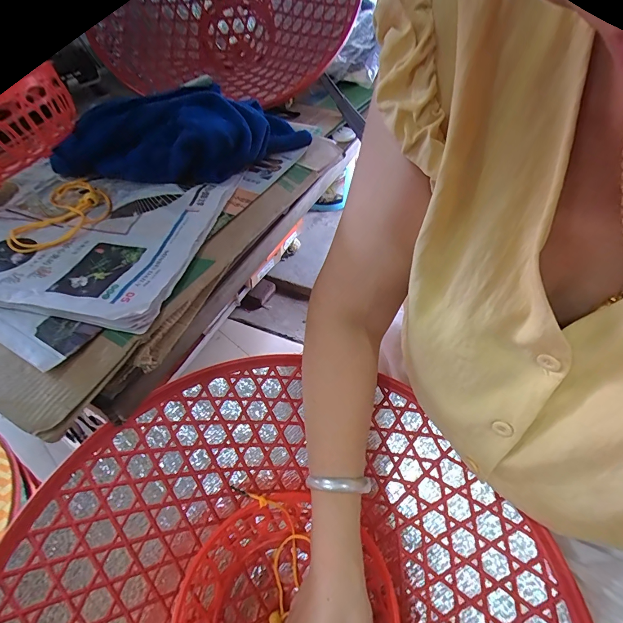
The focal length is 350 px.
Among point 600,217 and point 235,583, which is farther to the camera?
point 235,583

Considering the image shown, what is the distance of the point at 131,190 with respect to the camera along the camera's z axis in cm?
38.1

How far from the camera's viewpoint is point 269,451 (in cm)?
37.4

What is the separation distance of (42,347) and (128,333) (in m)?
0.059

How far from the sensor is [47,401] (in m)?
0.238

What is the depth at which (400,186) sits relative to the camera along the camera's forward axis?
0.775 feet

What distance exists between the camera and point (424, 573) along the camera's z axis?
31.9 cm

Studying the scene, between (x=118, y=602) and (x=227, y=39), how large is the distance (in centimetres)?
86.0

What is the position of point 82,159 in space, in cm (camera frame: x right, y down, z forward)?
(-25.5, -17.0, 39.1)

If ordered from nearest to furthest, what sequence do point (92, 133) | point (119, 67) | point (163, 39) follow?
point (92, 133), point (119, 67), point (163, 39)

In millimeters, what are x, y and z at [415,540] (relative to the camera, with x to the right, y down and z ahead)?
(98, 217, 333)

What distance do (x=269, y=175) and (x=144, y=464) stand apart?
326 mm

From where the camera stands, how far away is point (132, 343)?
260 mm

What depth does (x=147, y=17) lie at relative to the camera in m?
0.602

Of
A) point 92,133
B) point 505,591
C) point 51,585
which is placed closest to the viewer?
point 51,585

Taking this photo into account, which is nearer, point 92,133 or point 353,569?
point 353,569

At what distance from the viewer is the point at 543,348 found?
0.667 ft

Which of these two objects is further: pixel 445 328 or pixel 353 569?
pixel 353 569

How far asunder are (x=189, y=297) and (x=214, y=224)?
9.0 cm

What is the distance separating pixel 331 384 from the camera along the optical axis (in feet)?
0.997

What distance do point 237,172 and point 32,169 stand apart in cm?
22.5

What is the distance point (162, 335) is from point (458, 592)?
330 mm

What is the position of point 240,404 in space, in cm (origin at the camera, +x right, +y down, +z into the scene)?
(-7.5, 9.8, 36.9)
